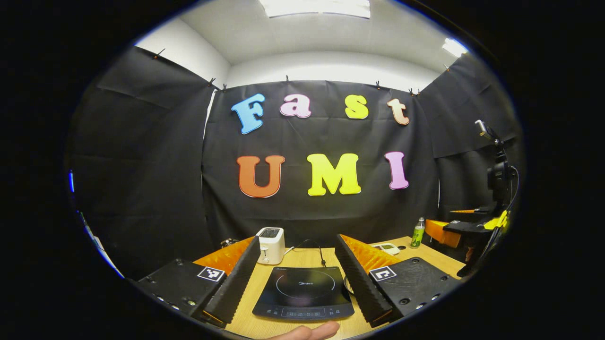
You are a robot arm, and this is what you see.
The depth of the green bottle at 418,232 is 0.552 m.
The distance between the camera and pixel 395,148 comes out to 0.948 m.
Of the wooden table at 302,259 and the white toaster at 270,245, the one farther from the camera is the wooden table.
The Euclidean distance from the green bottle at 418,232 to the wooden table at 302,259 measures 0.633 m.
Seen from the camera, pixel 349,105 lies at a depth of 1.031 m.
A string stretched from the white toaster at 270,245 to pixel 395,148 would measure 1.065 m.
